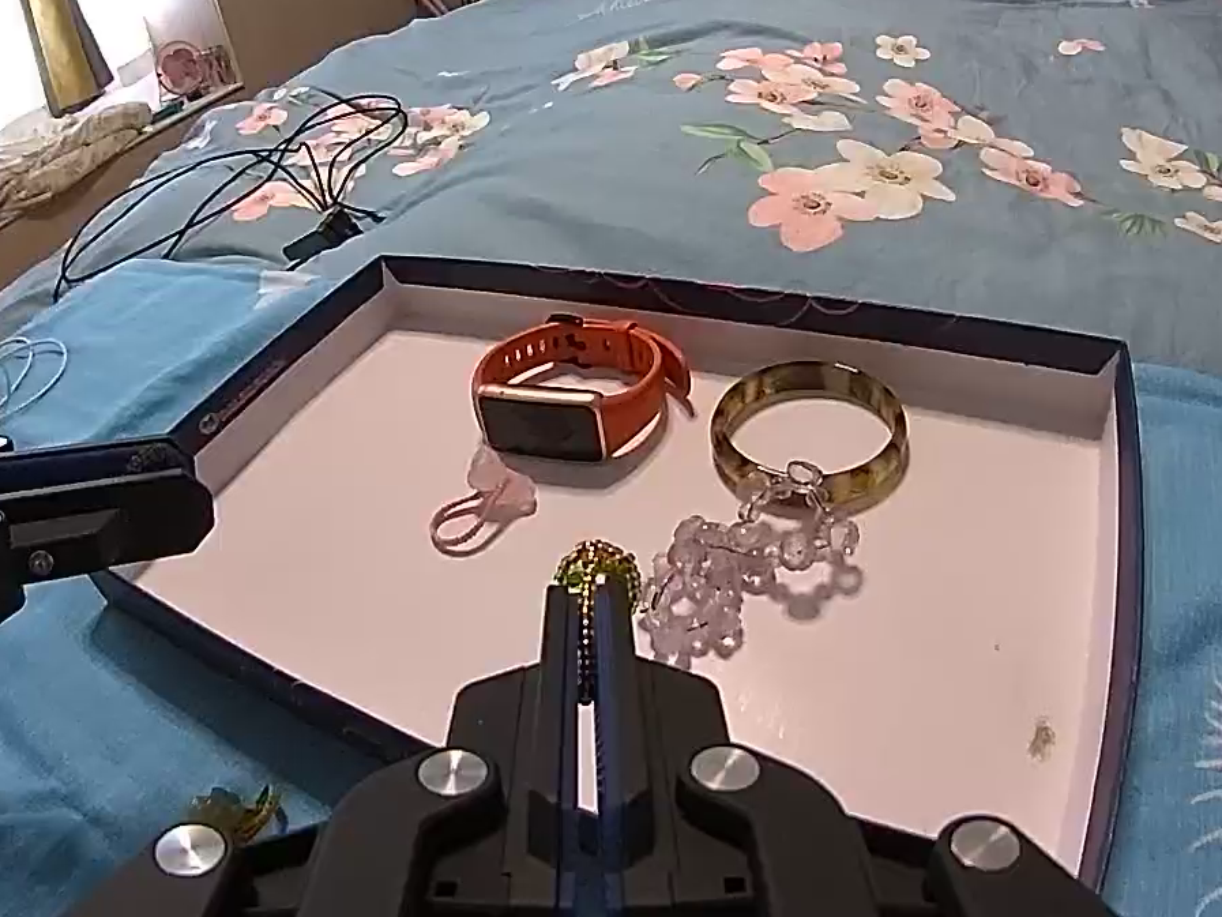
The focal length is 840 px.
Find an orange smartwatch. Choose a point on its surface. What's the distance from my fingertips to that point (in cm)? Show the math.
Where the fingertips would meet: pixel (583, 635), depth ≈ 12.9 cm
Orange smartwatch: pixel (522, 416), depth ≈ 26.6 cm
Forward = object depth - fingertip depth = 26.6 - 12.9 = 13.7 cm
Right of the fingertips ≈ -1.8 cm
Down from the fingertips ≈ -3.3 cm
Total distance = √(forward² + right² + down²) = √(13.7² + (-1.8)² + (-3.3)²) = 14.2 cm
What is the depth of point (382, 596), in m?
0.24
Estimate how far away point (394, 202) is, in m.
0.76
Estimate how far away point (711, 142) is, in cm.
56.7
